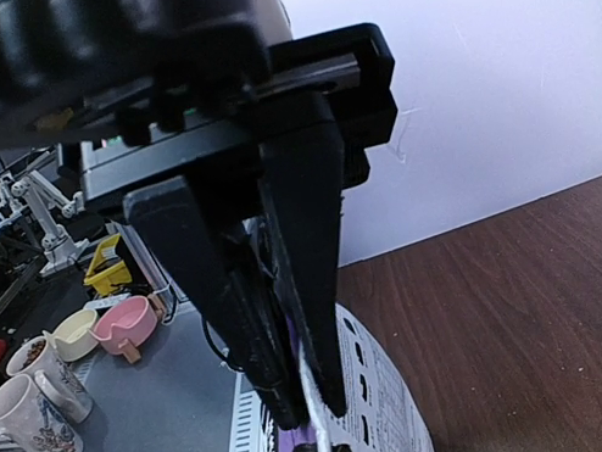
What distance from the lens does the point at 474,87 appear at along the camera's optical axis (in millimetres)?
639

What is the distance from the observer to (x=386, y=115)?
0.138 m

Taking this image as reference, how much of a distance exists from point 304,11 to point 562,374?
0.612 m

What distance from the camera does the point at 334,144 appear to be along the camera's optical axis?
10.0 centimetres

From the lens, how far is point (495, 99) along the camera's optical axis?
646mm

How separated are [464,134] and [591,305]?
367 mm

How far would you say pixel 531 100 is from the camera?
0.645 m

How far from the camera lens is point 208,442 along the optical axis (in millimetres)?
465

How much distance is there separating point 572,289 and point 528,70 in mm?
398

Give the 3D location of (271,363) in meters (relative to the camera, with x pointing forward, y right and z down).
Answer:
(0.109, -0.008, 0.038)

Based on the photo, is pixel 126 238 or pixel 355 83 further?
pixel 126 238

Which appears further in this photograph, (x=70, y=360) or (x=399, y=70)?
(x=70, y=360)

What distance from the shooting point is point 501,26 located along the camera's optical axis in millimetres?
593

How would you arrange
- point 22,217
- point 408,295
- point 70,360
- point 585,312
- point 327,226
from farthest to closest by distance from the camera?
1. point 22,217
2. point 70,360
3. point 408,295
4. point 585,312
5. point 327,226

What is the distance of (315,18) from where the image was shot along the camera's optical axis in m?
0.595

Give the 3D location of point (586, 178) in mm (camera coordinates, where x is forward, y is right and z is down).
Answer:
(705, 584, -103)

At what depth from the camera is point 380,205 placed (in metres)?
0.725

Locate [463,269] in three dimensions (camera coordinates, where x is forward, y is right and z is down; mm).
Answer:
(593, 246, 66)

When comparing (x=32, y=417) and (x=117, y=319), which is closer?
(x=32, y=417)

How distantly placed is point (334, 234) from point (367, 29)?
57 millimetres

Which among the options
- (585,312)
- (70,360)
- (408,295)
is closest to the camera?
(585,312)

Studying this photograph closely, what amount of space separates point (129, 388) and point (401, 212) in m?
0.564

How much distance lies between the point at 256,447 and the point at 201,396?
0.457 ft
